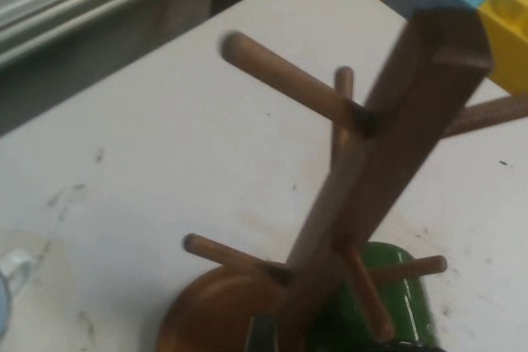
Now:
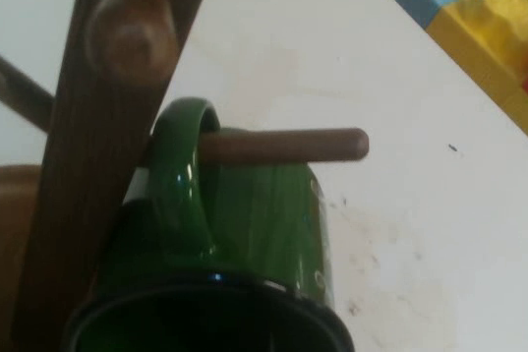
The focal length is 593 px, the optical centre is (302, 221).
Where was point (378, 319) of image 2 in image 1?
[465, 315]
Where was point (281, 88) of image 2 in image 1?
hidden
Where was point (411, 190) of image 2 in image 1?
[474, 208]
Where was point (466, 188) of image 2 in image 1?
[518, 195]
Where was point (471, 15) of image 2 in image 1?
[504, 9]
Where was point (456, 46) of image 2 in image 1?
[495, 39]
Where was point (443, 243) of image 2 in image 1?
[506, 245]
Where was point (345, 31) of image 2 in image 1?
hidden
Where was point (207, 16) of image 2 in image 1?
hidden
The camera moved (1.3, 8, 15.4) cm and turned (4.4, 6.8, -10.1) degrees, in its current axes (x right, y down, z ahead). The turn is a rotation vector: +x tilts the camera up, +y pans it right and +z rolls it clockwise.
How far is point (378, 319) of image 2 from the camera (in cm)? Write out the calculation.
Same point in image 1: (465, 315)
Lens distortion: small
Without the rotation = (465, 315) rotated by (-4.4, -6.8, 10.1) degrees = (371, 380)
Disparity in y = 380 - 319 = 61 px
Pixels from centre = 380 - 221 = 159 px
Depth = (focal length * move down - pixels from centre * move ahead) / disparity = (593 * 8 - 159 * 15.4) / 61 = (4744 - 2448.6) / 61 = 2295.4 / 61 = 37.6 cm
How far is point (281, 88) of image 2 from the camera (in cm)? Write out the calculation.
Same point in image 1: hidden, so can't triangulate
Estimated depth: about 44.8 cm
